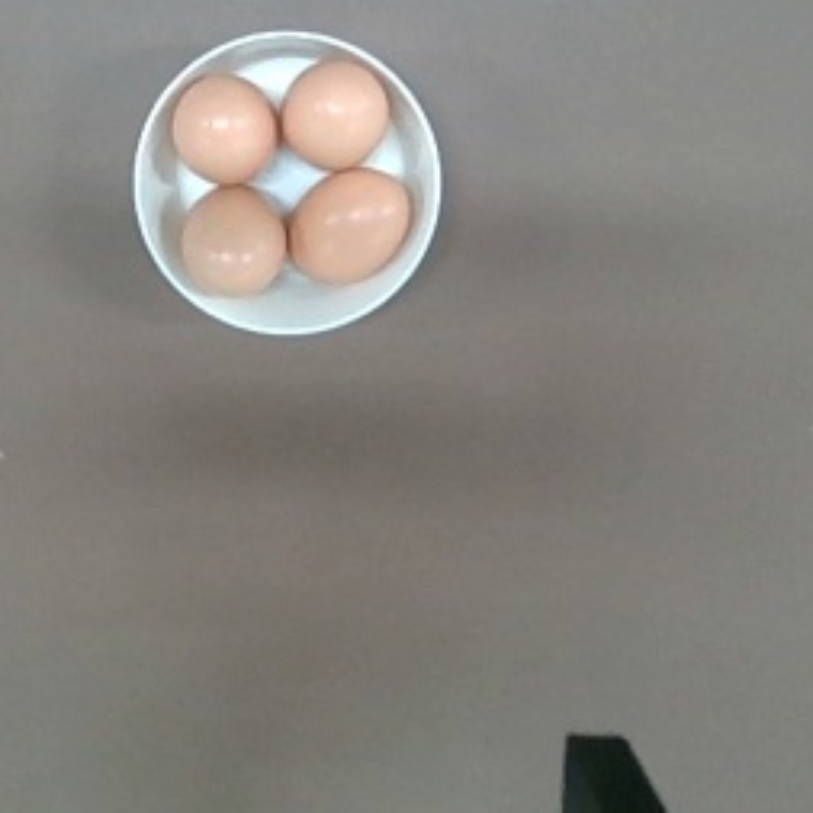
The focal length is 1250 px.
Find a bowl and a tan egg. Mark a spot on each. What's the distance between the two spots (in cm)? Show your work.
Bowl: pixel (300, 303), depth ≈ 50.6 cm
Tan egg: pixel (351, 223), depth ≈ 49.0 cm
Gap in the image plane ≈ 3.7 cm
Depth gap = 50.6 - 49.0 = 1.6 cm
Total distance = sqrt(gap in the image plane^2 + depth gap^2) = sqrt(3.7^2 + 1.6^2) = 4.0 cm
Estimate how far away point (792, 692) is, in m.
0.585
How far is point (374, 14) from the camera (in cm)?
51.0
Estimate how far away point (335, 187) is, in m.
0.493
